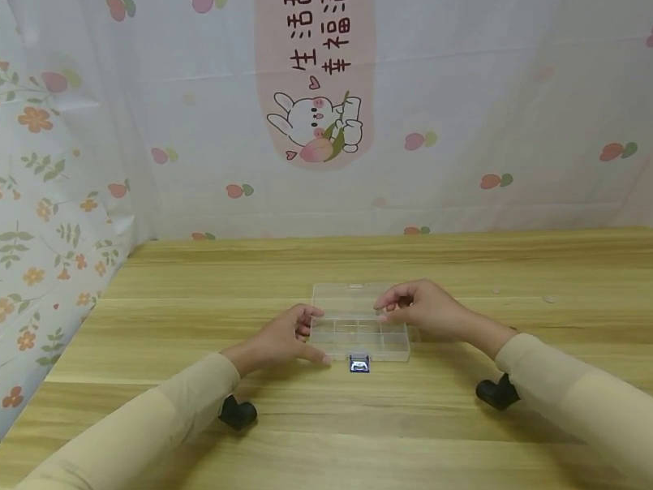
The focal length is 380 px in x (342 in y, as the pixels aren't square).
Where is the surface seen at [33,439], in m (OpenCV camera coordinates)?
(-0.368, 0.272, 0.454)

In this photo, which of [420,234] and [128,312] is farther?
[420,234]

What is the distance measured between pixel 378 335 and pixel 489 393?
0.511ft

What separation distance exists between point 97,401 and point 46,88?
1.569ft

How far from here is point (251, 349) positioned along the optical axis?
1.509 ft

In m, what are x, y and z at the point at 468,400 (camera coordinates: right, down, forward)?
(0.173, 0.211, 0.488)

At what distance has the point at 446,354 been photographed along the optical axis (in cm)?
53.3

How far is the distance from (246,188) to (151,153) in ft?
0.577

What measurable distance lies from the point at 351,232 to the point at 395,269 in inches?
5.15

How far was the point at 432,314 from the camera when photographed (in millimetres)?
471

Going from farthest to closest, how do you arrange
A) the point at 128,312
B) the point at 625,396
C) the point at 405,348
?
1. the point at 128,312
2. the point at 405,348
3. the point at 625,396

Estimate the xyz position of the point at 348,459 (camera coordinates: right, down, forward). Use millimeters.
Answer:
(24, 268, 438)

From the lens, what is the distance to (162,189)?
0.687m

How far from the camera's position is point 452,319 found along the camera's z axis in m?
0.457

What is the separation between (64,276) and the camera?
1.872ft

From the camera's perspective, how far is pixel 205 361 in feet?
1.398

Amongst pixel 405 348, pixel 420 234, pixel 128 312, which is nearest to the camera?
pixel 405 348

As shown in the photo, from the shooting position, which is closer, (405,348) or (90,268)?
(405,348)

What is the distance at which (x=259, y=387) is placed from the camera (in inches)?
19.98

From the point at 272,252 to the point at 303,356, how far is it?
289 mm

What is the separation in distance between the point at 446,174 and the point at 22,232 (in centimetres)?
65.8

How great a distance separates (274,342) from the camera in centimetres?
47.8

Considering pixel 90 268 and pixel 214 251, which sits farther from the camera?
pixel 214 251
